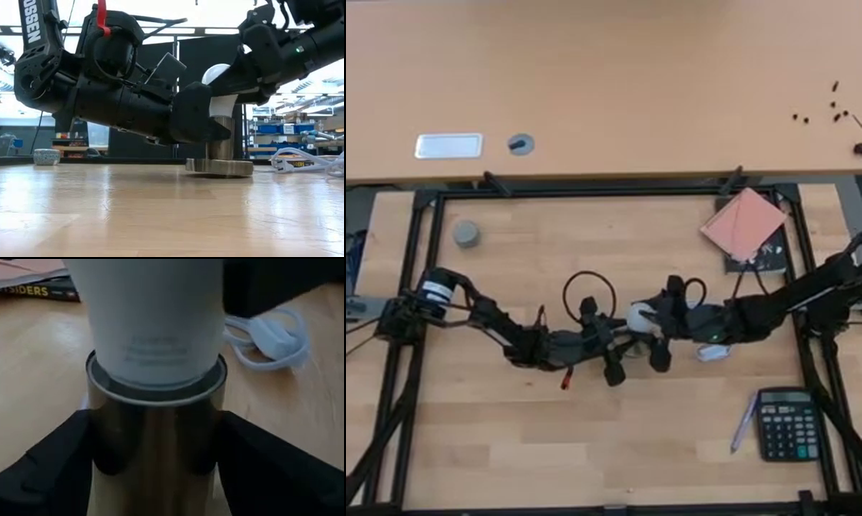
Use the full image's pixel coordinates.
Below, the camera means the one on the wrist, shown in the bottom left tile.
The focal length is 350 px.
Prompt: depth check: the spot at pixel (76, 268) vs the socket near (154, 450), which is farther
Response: the socket near (154, 450)

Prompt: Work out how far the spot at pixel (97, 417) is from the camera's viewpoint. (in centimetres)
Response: 8.9 cm

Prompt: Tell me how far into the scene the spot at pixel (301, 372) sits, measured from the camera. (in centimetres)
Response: 24.4 cm

